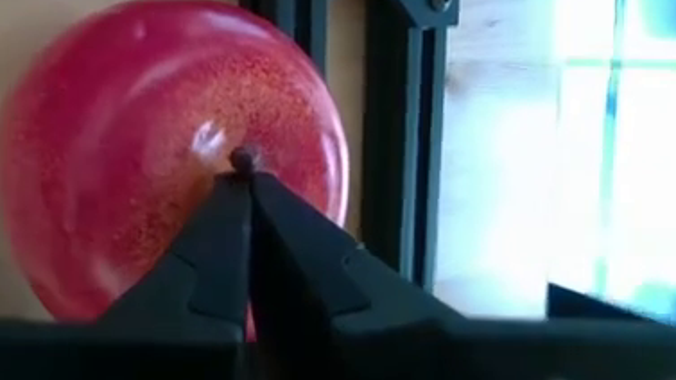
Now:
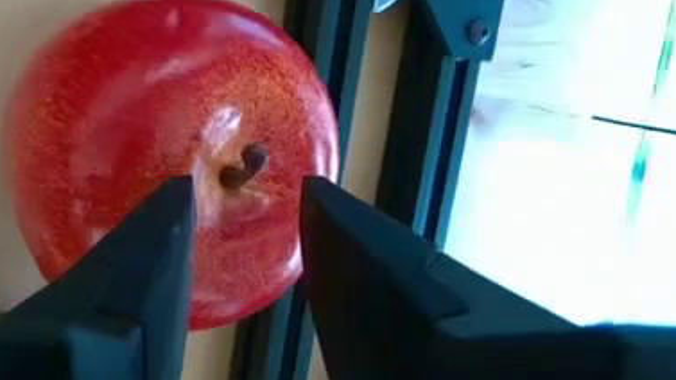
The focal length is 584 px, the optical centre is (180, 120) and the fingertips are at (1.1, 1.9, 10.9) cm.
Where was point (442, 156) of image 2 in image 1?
[422, 129]
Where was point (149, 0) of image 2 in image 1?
[113, 15]
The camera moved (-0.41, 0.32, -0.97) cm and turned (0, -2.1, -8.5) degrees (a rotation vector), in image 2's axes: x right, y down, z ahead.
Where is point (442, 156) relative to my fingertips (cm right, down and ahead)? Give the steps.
Same point in image 1: (422, 129)
Lens distortion: small
Without the rotation = (422, 129) rotated by (0, 2.1, 8.5) degrees = (443, 167)
Shift in y = 167 - 156 = 11 px
Pixels from centre = 167 - 120 = 47 px
Depth = (focal length × move down - pixels from centre × move ahead) / shift = (584 × 0.32 - 47 × (-0.97)) / 11 = (186.88 - (-45.59)) / 11 = 232.47 / 11 = 21.1 cm
Right of the camera = (x - centre x) × depth / focal length = (442 - 180) × 21.1 / 584 = 9.5 cm
Down from the camera = (y - centre y) × depth / focal length = (156 - 120) × 21.1 / 584 = 1.3 cm
From the fingertips = (right, down, depth) - fingertips = (9.5, 1.3, 21.1) - (1.1, 1.9, 10.9) = (8.4, -0.6, 10.2) cm
If I closed now, would that point be between the fingertips? no
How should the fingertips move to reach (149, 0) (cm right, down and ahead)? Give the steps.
Same point in image 1: (113, 15)
Lens distortion: small
Without the rotation = (113, 15) rotated by (0, 2.1, 8.5) degrees = (151, 8)
Shift in y = 8 - 0 = 8 px, too small to triangulate
Depth by eye ≈ 12.7 cm
Right of the camera = (x - centre x) × depth / focal length = (149 - 180) × 12.7 / 584 = -0.7 cm
Down from the camera = (y - centre y) × depth / focal length = (0 - 120) × 12.7 / 584 = -2.6 cm
From the fingertips = (right, down, depth) - fingertips = (-0.7, -2.6, 12.7) - (1.1, 1.9, 10.9) = (-1.8, -4.5, 1.8) cm
If I closed now, would that point be between the fingertips? no
